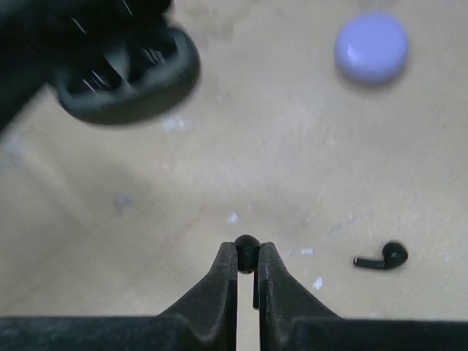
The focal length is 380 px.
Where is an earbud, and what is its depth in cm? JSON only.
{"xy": [395, 254], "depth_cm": 22.7}
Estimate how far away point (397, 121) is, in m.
0.256
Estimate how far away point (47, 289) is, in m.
0.267
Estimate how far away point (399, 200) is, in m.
0.244
